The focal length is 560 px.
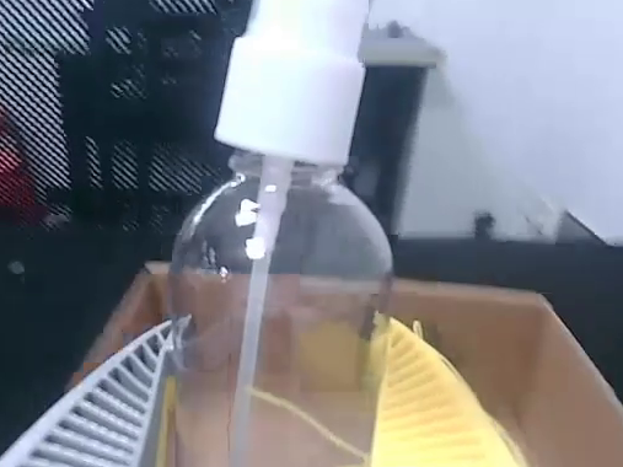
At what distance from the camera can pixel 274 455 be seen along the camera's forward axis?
0.095m

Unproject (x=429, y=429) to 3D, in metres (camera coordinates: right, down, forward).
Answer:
(0.019, 0.031, 0.092)

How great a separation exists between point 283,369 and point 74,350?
21.2 centimetres

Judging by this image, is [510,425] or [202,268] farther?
[510,425]

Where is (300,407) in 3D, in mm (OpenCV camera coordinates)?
(-2, 29, 94)

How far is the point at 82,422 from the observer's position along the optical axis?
0.085 meters

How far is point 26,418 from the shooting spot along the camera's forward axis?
22.8cm

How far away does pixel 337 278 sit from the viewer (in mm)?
92

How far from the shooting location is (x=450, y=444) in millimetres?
89

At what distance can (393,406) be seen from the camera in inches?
3.85

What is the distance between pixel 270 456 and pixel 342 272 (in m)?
0.034

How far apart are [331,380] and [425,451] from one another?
0.018 meters

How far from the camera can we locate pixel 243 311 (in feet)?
0.298

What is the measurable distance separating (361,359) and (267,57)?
0.052 m

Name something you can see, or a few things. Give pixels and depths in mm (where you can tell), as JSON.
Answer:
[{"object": "open box", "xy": [488, 320]}, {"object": "capped bottle", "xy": [312, 258], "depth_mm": 90}]

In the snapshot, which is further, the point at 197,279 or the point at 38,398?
the point at 38,398

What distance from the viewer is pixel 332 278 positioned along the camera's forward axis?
0.300 feet
